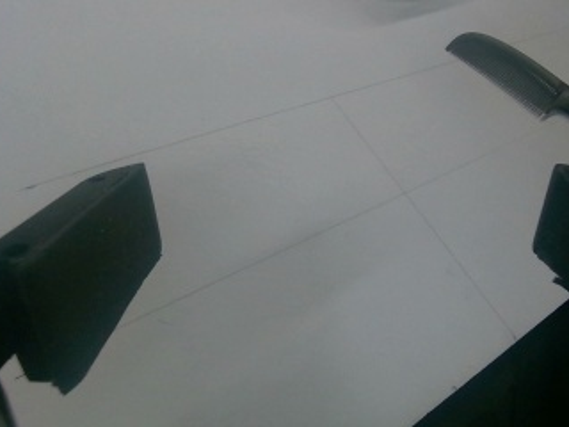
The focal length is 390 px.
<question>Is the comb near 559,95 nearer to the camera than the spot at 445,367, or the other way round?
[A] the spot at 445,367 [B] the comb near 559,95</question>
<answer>A</answer>
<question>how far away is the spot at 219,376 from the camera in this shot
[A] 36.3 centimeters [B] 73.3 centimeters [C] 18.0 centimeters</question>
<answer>C</answer>
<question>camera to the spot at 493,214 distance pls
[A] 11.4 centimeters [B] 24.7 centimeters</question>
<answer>B</answer>
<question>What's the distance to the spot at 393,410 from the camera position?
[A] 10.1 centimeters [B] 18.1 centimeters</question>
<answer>B</answer>
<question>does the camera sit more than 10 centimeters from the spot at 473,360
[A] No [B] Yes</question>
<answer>B</answer>
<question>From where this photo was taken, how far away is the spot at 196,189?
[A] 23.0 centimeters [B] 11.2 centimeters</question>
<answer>A</answer>
